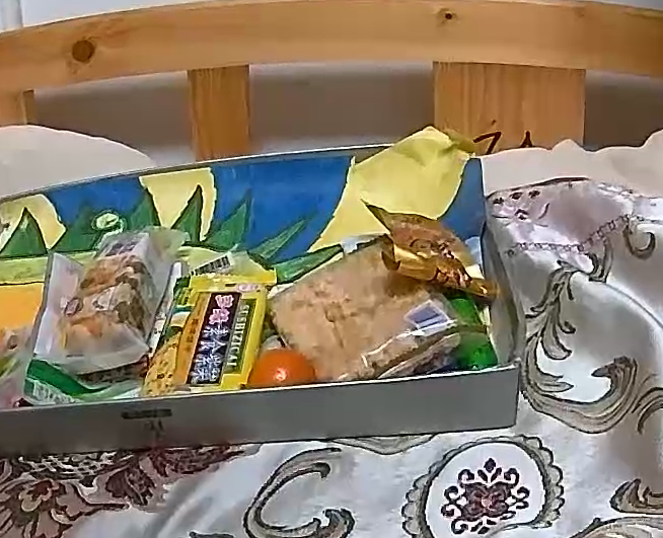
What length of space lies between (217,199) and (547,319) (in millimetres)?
251

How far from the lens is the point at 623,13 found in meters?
0.54

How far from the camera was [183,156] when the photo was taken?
0.61m

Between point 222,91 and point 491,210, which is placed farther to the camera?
point 222,91

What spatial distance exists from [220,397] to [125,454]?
58 millimetres

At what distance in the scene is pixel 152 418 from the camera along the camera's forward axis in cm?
32.7

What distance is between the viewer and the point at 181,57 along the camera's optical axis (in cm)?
57.5

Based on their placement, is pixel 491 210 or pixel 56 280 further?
pixel 491 210

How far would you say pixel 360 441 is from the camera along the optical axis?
329 millimetres

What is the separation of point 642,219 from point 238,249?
248 millimetres

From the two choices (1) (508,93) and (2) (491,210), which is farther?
(1) (508,93)

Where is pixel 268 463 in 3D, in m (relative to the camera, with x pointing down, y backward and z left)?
(0.084, -0.321, 0.027)

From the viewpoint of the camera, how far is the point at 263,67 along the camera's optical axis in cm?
58.6

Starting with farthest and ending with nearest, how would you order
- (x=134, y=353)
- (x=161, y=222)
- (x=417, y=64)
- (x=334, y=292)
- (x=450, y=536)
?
1. (x=417, y=64)
2. (x=161, y=222)
3. (x=334, y=292)
4. (x=134, y=353)
5. (x=450, y=536)

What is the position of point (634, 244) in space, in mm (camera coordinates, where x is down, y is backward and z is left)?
(-19, -393, -164)

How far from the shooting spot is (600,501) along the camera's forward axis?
0.867 feet

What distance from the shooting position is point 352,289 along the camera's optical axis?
0.39m

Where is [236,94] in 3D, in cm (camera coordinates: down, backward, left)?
(-13.9, -58.4, 7.1)

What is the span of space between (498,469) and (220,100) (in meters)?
0.39

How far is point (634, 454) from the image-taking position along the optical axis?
27.8cm

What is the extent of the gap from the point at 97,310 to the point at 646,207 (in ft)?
1.01

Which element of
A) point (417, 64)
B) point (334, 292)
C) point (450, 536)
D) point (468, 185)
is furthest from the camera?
point (417, 64)

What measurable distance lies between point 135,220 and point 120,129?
119 millimetres
